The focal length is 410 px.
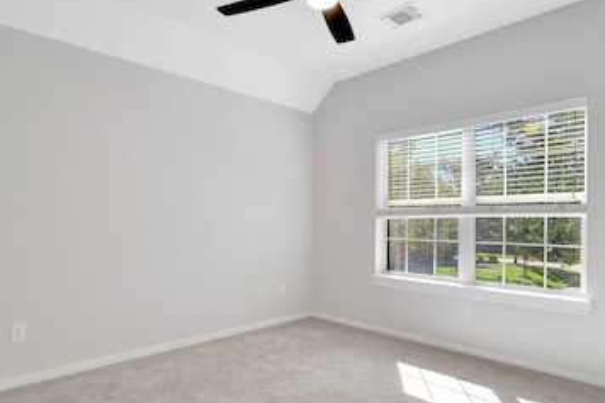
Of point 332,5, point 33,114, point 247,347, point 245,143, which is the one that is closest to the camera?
point 332,5

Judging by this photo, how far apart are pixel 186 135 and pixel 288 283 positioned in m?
1.97

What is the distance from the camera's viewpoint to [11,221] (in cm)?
279

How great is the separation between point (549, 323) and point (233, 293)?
278 centimetres

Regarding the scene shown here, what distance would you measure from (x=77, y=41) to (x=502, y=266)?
3.81 metres

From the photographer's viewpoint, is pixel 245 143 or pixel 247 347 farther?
pixel 245 143

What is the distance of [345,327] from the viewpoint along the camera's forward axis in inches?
172

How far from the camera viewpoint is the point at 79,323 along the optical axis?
3040 mm

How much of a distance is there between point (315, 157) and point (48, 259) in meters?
3.00

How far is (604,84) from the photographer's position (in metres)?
2.96

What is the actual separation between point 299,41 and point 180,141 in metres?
1.40

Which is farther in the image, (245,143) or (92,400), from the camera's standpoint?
(245,143)

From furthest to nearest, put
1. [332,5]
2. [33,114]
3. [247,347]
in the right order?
[247,347]
[33,114]
[332,5]

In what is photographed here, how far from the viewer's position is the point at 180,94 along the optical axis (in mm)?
3803

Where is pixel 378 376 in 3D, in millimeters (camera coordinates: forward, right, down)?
(2987, 565, 1320)

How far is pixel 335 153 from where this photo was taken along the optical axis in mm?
4759

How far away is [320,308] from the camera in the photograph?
4.79 metres

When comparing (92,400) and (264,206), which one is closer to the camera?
(92,400)

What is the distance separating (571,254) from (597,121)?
97 centimetres

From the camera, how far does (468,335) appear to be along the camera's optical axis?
3502mm

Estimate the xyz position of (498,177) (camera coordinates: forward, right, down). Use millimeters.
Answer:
(3467, 1639, -180)

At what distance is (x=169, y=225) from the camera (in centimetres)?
365

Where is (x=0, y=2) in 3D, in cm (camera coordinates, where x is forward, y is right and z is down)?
(277, -197, -128)
